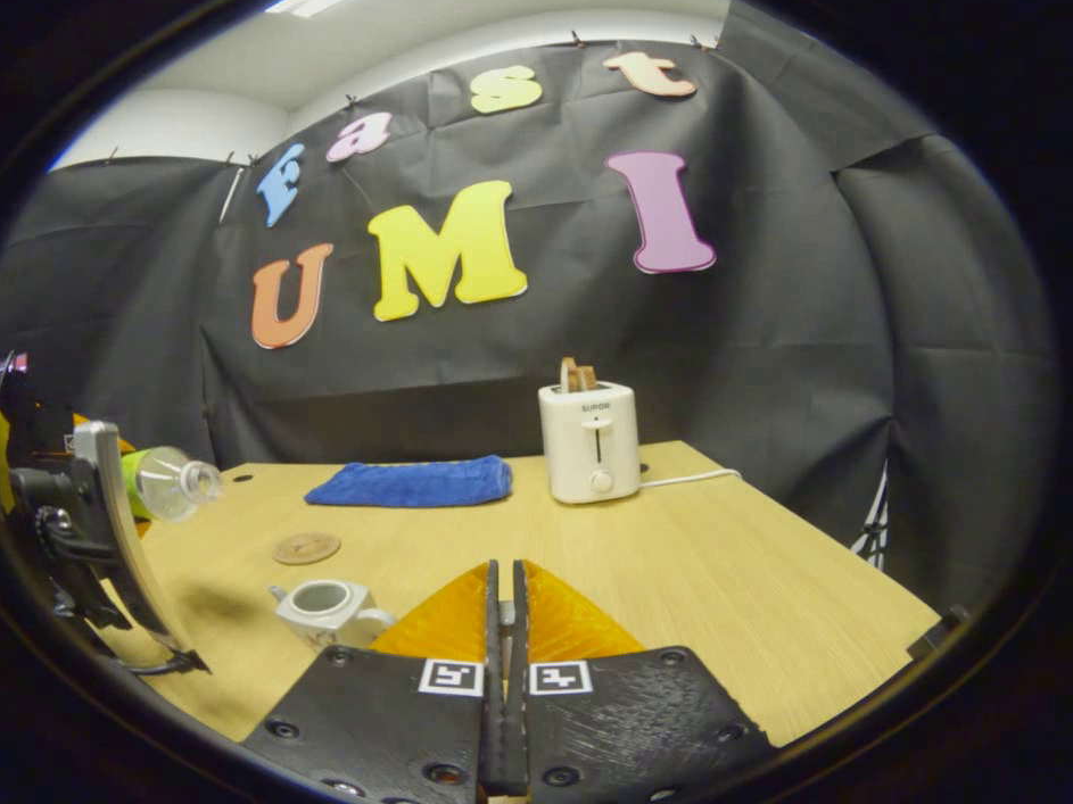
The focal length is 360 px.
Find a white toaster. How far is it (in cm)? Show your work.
Location: (589, 442)
Edge pixels: (544, 446), (638, 438)
Size in the image = √((638 - 544)² + (446 - 438)²) = 94 px
Real size ≈ 12.5 cm
Distance from the camera = focal length · real size / size in the image = 360 · 12.5 / 94 = 47.9 cm
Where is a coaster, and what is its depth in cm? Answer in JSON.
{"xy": [307, 547], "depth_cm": 36.0}
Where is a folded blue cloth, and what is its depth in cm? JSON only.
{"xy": [412, 481], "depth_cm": 57.4}
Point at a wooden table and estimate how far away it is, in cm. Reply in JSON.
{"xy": [691, 555], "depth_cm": 28.9}
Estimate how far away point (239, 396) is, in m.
0.879
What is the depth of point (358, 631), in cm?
16.8
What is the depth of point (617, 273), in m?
0.617
